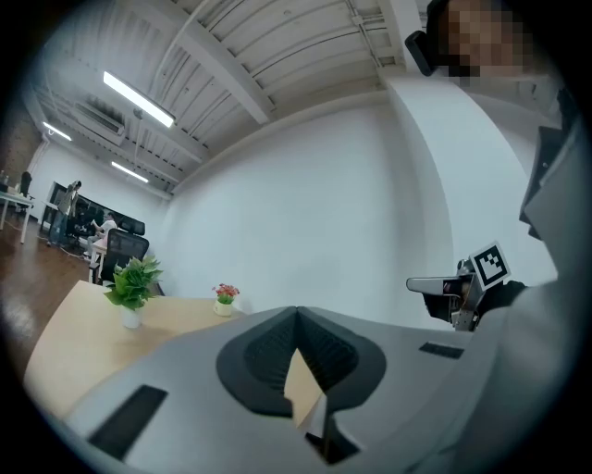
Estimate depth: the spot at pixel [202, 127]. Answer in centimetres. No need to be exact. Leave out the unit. 206
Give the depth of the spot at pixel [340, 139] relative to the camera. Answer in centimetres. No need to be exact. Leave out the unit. 107
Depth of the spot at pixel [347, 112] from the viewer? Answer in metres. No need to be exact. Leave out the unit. 1.15
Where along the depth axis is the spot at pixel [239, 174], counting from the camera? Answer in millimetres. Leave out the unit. 1728
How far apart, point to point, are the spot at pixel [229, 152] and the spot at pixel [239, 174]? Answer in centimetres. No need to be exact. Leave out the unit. 89
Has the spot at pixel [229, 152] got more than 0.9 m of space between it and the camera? Yes
